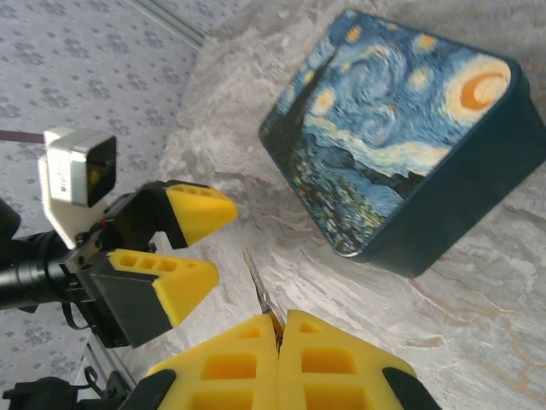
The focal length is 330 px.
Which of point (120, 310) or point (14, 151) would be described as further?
point (14, 151)

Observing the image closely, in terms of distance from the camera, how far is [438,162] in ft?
0.537

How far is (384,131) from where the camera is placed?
195 millimetres

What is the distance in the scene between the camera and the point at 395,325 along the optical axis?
0.757ft

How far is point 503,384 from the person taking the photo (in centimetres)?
17.7

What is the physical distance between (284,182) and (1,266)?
26.2 centimetres

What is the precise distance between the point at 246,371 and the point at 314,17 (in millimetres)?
479

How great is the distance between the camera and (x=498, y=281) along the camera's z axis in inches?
7.61

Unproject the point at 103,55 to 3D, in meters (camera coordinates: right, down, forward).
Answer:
(-0.376, -0.329, 0.728)

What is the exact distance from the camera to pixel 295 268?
32.2 centimetres

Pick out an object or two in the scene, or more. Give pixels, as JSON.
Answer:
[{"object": "thin silver key", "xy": [258, 287]}]

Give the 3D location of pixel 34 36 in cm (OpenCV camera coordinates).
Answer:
(-47.3, -33.4, 65.2)

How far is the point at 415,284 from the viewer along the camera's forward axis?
23.0 centimetres

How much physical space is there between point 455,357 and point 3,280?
0.311 m

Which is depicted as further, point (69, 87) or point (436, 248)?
point (69, 87)

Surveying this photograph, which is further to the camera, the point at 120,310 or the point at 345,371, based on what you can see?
the point at 120,310

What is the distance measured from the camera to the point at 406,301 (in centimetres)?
23.0

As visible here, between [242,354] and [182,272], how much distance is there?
13.2 cm
